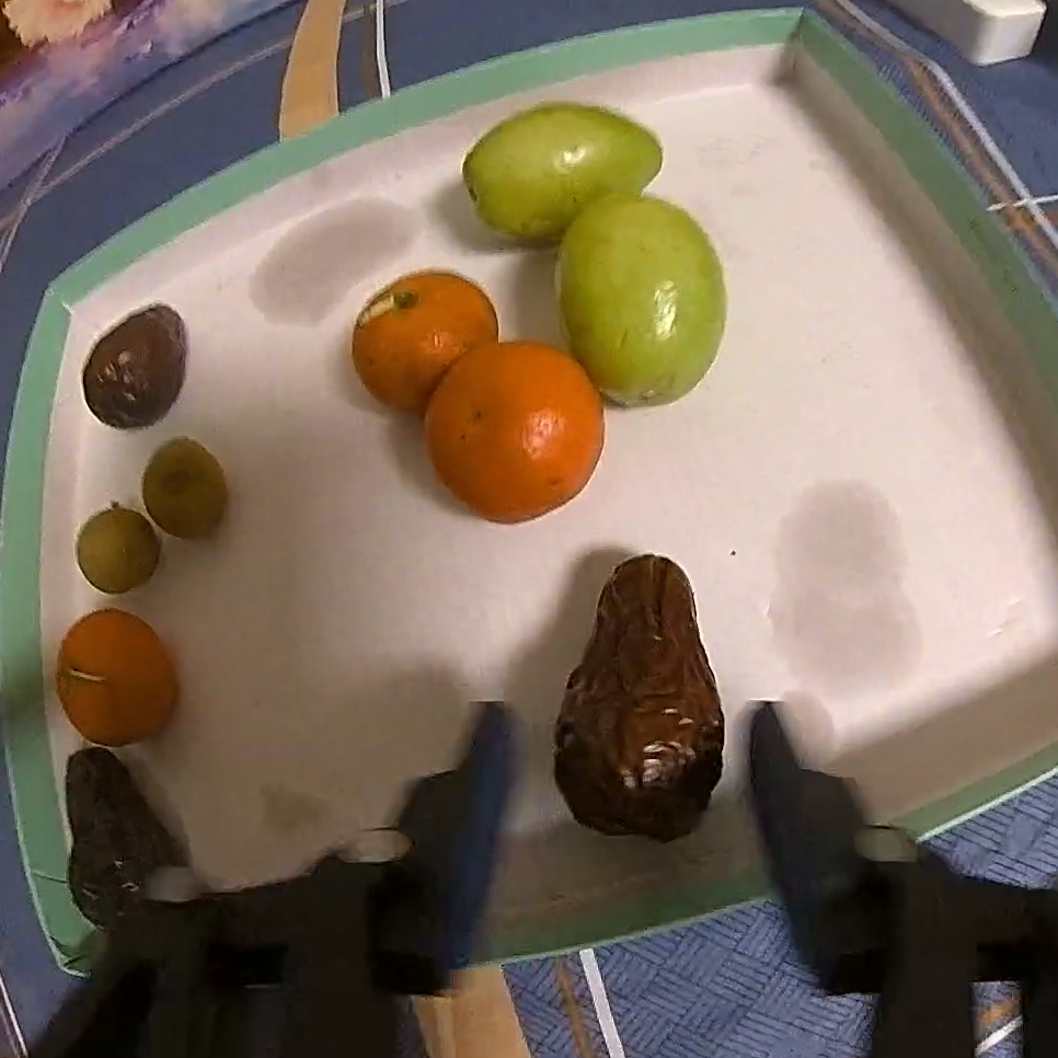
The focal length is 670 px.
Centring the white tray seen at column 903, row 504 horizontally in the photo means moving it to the left.
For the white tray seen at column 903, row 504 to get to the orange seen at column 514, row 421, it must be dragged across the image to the left.
